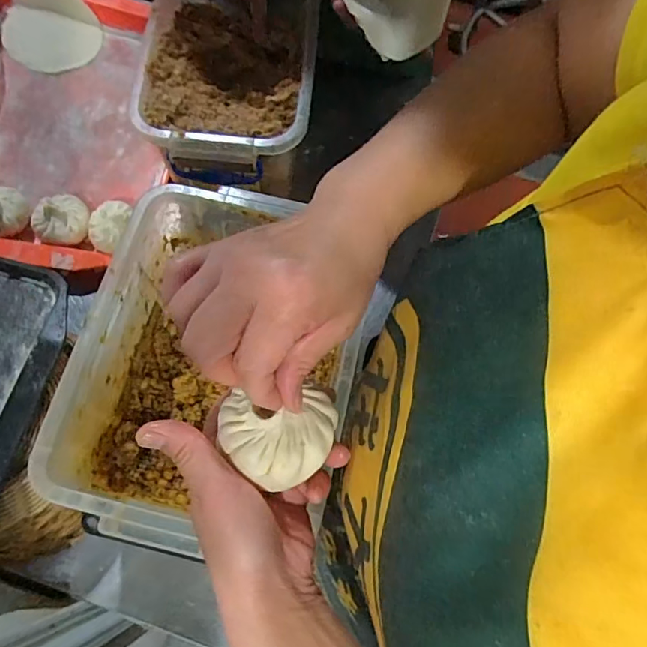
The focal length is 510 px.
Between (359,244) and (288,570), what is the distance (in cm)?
17.9

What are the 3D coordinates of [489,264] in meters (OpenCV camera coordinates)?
(0.074, -0.026, 0.228)

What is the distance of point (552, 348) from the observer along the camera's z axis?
0.189m

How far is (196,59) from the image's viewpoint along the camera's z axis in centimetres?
57.9

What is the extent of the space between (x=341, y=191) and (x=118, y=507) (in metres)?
0.271

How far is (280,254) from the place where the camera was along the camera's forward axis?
9.70 inches

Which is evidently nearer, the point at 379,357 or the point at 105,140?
the point at 379,357

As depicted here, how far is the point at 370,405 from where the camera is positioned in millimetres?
277

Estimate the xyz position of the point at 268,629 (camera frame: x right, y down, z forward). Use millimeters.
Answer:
(-27, 149, 241)

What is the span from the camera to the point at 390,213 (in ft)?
0.971

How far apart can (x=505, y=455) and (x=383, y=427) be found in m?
0.073

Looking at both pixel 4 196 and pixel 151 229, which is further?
pixel 4 196

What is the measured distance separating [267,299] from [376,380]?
0.268ft

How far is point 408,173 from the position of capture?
11.89 inches

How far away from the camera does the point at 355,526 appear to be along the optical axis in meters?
0.258

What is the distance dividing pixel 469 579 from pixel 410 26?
519 mm

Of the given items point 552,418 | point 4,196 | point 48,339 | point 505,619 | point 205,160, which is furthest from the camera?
point 4,196

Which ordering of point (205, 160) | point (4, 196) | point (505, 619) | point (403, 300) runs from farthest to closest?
point (4, 196) > point (205, 160) > point (403, 300) > point (505, 619)

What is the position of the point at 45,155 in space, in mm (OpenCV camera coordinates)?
(-354, -214, 640)

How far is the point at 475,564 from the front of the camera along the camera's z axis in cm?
17.6

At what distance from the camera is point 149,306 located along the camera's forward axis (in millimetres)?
498

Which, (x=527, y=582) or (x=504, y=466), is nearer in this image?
(x=527, y=582)

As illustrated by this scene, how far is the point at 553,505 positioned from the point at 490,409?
44 mm
